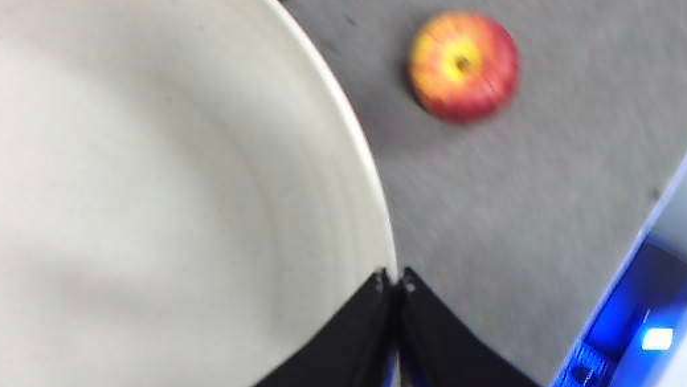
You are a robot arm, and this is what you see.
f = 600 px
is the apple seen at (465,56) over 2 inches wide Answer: yes
